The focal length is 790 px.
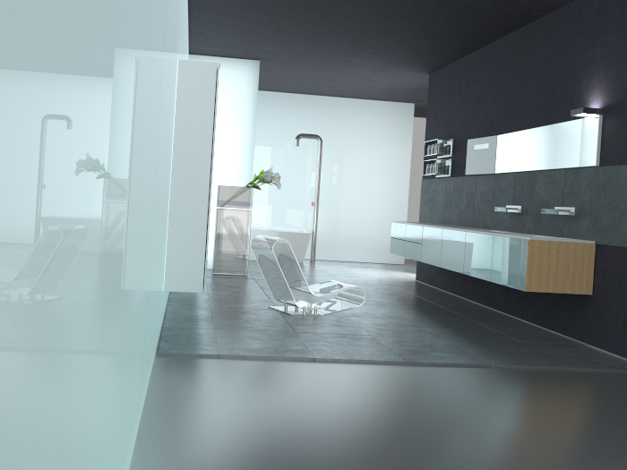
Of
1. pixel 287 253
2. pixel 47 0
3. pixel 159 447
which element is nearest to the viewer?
pixel 47 0

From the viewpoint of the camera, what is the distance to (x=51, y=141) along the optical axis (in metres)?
1.14

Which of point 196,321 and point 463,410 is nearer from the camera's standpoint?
point 463,410

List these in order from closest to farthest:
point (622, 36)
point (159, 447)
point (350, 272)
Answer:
point (159, 447) < point (622, 36) < point (350, 272)

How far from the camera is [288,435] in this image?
447 cm

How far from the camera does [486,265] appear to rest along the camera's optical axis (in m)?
9.24

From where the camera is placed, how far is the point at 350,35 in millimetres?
11567

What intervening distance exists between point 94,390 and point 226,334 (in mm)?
5596

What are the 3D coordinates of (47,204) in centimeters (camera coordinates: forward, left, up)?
(114, 38, 4)

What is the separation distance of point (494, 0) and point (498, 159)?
2445 mm

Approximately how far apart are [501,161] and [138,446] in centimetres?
783

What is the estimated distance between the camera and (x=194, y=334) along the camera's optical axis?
740cm

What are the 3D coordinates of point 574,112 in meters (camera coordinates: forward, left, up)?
(8.46, -2.78, 1.31)

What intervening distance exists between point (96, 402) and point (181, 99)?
19.0ft

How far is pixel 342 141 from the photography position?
59.8 ft

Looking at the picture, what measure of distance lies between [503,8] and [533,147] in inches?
67.9

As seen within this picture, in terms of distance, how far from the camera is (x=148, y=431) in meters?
4.36

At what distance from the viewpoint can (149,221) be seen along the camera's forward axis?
4.05 metres

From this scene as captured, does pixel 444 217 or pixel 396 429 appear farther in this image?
pixel 444 217

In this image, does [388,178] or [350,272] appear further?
[388,178]

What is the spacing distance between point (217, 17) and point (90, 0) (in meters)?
9.91

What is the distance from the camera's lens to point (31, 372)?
1109 mm

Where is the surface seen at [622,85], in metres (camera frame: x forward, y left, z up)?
(7.90, -3.08, 1.49)
